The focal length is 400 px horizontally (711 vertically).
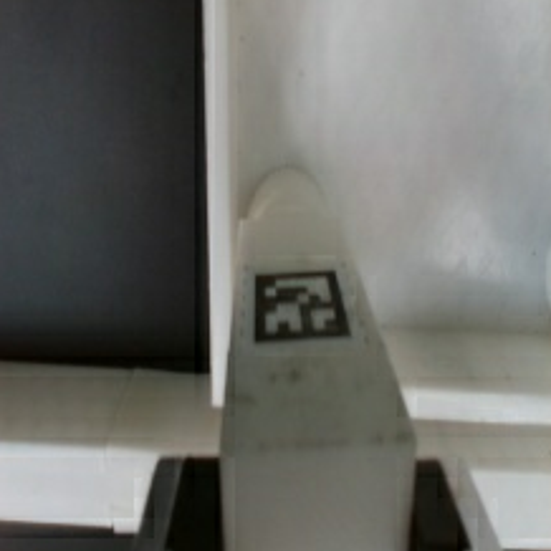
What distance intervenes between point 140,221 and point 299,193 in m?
0.06

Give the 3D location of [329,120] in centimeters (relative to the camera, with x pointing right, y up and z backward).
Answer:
(1.9, 3.0, -13.7)

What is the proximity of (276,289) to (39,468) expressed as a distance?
104 millimetres

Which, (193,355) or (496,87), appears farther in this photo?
(193,355)

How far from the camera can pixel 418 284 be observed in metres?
0.15

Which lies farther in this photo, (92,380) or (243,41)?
(92,380)

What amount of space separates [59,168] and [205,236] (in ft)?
0.18

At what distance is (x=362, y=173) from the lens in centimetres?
14.1

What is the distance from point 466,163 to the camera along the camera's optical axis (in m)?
0.14

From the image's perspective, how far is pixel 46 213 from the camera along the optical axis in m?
0.15

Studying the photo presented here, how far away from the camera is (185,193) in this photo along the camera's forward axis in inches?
5.78

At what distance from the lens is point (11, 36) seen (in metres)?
0.13

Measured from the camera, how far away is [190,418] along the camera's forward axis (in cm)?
14.6

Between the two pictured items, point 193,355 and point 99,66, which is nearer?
point 99,66

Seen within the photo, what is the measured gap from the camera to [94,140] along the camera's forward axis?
0.14 meters

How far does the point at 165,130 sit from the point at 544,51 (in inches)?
5.10

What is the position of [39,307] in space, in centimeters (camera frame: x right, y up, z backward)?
(-9.2, -0.7, -15.7)

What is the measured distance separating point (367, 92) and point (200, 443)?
0.291 ft

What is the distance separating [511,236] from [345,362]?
0.11 meters

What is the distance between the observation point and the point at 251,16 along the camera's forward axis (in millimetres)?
129

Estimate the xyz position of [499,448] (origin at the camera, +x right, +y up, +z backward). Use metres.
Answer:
(0.081, -0.035, -0.144)
